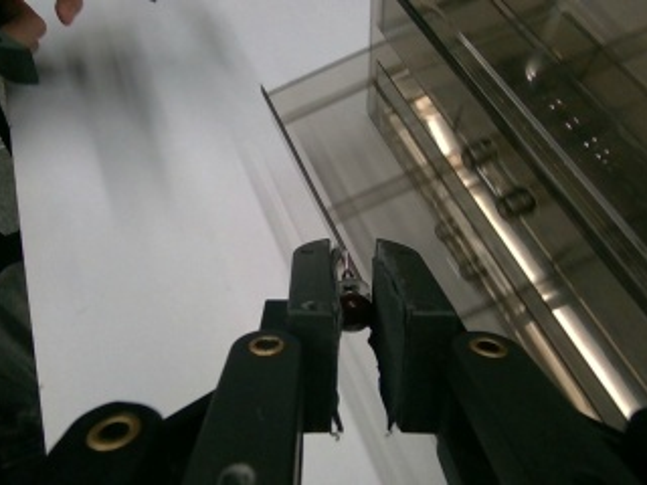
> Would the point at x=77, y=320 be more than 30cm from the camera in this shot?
Nope
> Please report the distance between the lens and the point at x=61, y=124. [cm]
32.1
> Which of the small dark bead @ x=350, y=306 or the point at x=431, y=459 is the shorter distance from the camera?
small dark bead @ x=350, y=306
